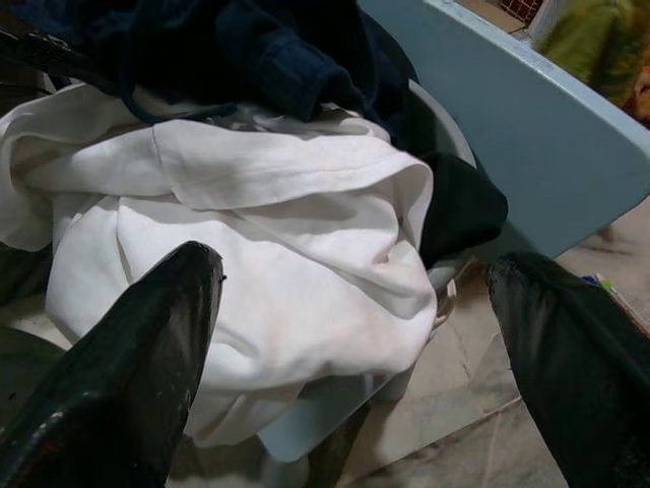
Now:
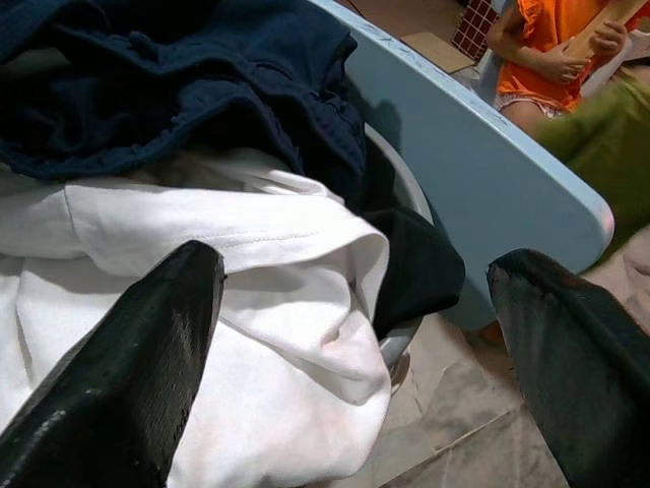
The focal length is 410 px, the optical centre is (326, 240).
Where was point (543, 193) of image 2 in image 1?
[589, 134]
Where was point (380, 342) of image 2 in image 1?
[426, 269]
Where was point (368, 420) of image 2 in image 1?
[415, 330]
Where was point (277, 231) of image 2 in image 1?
[332, 163]
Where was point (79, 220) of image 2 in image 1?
[165, 156]
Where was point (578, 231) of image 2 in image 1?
[626, 170]
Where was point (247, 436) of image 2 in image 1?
[311, 332]
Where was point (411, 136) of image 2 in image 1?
[455, 89]
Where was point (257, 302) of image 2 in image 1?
[314, 229]
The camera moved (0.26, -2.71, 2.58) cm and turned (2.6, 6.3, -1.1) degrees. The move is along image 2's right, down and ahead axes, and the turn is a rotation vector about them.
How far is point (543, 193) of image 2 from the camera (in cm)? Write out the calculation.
In image 1: (589, 134)
Lens distortion: small
Without the rotation = (589, 134) rotated by (-2.6, -6.3, 1.1) degrees = (529, 164)
Disparity in y = 164 - 193 = -29 px
Pixels from centre = 164 - 240 = -76 px
Depth = (focal length · move down - pixels from centre · move ahead) / disparity = (410 · (-2.71) - (-76) · 2.58) / (-29) = (-1111.1 - (-196.08)) / (-29) = -915.02 / (-29) = 31.6 cm
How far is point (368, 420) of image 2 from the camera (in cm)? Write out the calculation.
In image 1: (415, 330)
Lens distortion: small
Without the rotation = (415, 330) rotated by (-2.6, -6.3, 1.1) degrees = (368, 349)
Disparity in y = 349 - 420 = -71 px
Pixels from centre = 349 - 240 = 109 px
Depth = (focal length · move down - pixels from centre · move ahead) / disparity = (410 · (-2.71) - 109 · 2.58) / (-71) = (-1111.1 - 281.22) / (-71) = -1392.32 / (-71) = 19.6 cm
